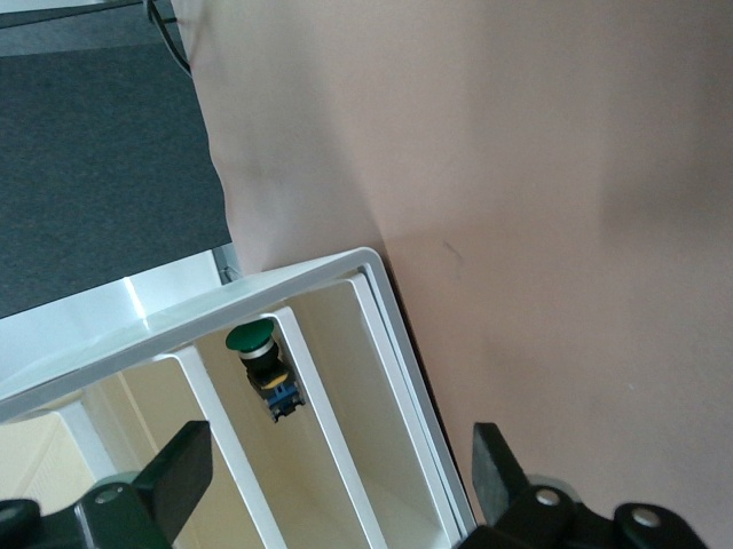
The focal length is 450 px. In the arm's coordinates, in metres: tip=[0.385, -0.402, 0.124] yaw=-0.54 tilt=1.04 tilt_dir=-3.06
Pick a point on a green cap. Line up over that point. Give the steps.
Green cap: pixel (250, 336)
Where the gripper would land: (556, 311)
Error right in the image ~ -0.165 m
Error up in the image ~ -0.077 m
Image right, in the arm's axes = (cos(yaw), sin(yaw)) = (cos(-0.54), sin(-0.54)) = (0.858, -0.514)
Image up, in the arm's axes = (-sin(yaw), cos(yaw)) = (0.514, 0.858)
Move = error right * image right + error up * image up = -0.165 * (0.858, -0.514) + (-0.077) * (0.514, 0.858) = (-0.181, 0.019) m
Goal = tip + move = (0.385, -0.402) + (-0.181, 0.019) = (0.204, -0.383) m
Length of the move = sqrt((-0.181)**2 + 0.019**2) = 0.182 m
Lined up before the move (within 0.02 m)? 0.182 >= 0.02, so no
